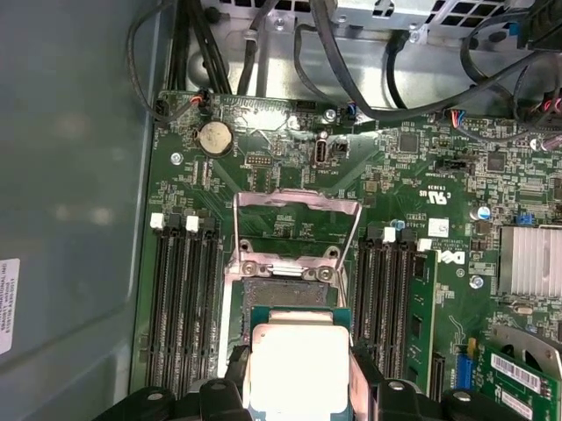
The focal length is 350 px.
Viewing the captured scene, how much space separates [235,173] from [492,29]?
7.90 inches

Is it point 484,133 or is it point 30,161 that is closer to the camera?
point 30,161

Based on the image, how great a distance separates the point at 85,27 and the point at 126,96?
44 millimetres

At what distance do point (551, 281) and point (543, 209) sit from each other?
47 millimetres

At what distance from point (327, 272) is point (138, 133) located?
141 millimetres

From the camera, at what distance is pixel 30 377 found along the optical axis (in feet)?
0.41

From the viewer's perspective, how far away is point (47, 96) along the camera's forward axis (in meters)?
0.12

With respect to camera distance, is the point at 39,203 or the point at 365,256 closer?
the point at 39,203

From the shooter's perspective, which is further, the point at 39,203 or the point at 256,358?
the point at 256,358

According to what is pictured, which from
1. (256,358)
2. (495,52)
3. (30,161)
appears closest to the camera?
(30,161)

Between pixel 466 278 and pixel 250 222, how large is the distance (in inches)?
5.59

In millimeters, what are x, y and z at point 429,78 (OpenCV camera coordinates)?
(104, -95, 240)

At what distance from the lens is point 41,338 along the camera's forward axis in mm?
129

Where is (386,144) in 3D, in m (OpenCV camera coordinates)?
(0.069, -0.046, 0.223)

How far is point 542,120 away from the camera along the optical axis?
0.21 metres

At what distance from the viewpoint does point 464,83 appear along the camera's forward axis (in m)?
0.24

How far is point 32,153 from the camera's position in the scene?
11.6 cm

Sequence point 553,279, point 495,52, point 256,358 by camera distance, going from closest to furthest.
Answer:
point 256,358
point 553,279
point 495,52

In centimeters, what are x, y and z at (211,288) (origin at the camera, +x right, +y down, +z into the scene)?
(-4.2, 4.5, 21.4)

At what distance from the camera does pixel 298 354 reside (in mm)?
149

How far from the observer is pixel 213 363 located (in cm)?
21.3

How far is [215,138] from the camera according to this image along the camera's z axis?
8.48 inches

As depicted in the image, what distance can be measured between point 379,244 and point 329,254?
3.1 centimetres
